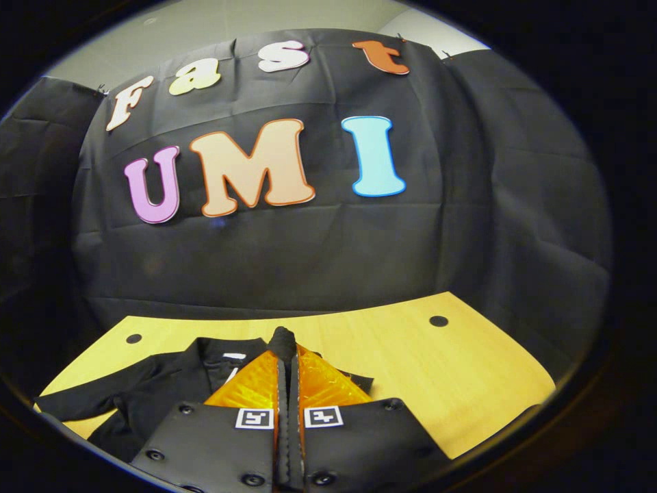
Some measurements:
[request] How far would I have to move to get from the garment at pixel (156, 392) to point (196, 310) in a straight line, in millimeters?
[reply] 518 mm
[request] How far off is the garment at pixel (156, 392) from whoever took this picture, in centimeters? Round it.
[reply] 23 cm
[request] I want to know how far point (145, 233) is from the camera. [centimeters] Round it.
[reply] 63 cm
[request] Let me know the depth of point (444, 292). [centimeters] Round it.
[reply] 76 cm
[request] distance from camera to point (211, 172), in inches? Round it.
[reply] 24 in
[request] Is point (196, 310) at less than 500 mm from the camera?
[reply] no
